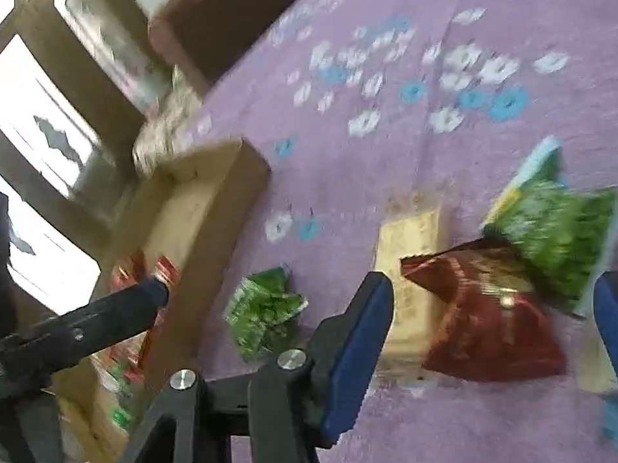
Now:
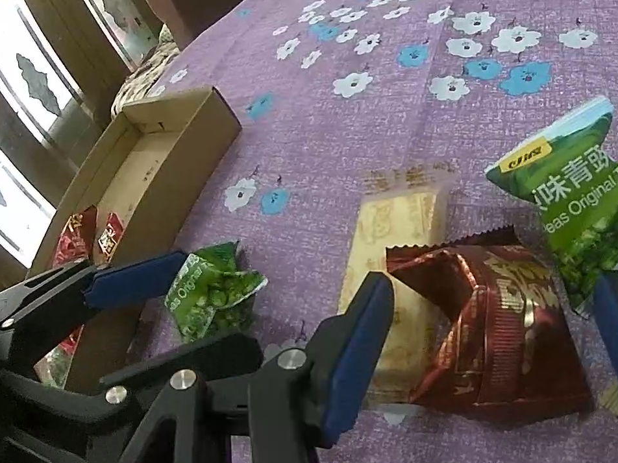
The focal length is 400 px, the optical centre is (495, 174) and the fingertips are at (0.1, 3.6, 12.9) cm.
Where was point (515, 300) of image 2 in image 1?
[495, 288]
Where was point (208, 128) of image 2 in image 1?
[243, 174]
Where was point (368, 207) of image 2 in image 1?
[386, 227]
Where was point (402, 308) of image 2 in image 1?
[417, 304]
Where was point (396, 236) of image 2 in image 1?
[409, 248]
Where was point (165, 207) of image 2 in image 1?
[213, 245]
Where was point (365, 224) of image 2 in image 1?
[385, 242]
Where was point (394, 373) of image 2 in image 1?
[412, 355]
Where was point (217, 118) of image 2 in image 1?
[250, 164]
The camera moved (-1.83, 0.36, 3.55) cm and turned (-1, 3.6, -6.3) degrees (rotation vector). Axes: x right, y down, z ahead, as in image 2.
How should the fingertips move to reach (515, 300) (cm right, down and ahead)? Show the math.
Match in image 1: (495, 288)
Lens distortion: small
With the camera's turn undone = (495, 288) rotated by (1, -3.6, 6.3) degrees = (458, 279)
Disparity in x = 458 − 515 = -57 px
Pixels from centre = 458 − 495 = -37 px
Depth = (focal length × move right − pixels from centre × move ahead) ÷ disparity = (400 × (-1.83) − (-37) × 3.55) ÷ (-57) = (-732 − (-131.35)) ÷ (-57) = -600.65 ÷ (-57) = 10.5 cm
Right of the camera = (x − centre x) × depth ÷ focal length = (515 − 495) × 10.5 ÷ 400 = 0.5 cm
Down from the camera = (y − centre y) × depth ÷ focal length = (300 − 174) × 10.5 ÷ 400 = 3.3 cm
Offset = (right, down, depth) − fingertips = (0.5, 3.3, 10.5) − (0.1, 3.6, 12.9) = (0.4, -0.3, -2.4) cm
Would closing now pinch that exact spot? yes
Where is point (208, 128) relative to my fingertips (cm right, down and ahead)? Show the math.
Match in image 1: (243, 174)
Lens distortion: too large to triangulate
Estimated depth ≈ 20.6 cm
Right of the camera ≈ -18.3 cm
Down from the camera ≈ -2.9 cm
Offset = (right, down, depth) − fingertips = (-18.3, -2.9, 20.6) − (0.1, 3.6, 12.9) = (-18.4, -6.5, 7.7) cm
Would closing now pinch that exact spot? no
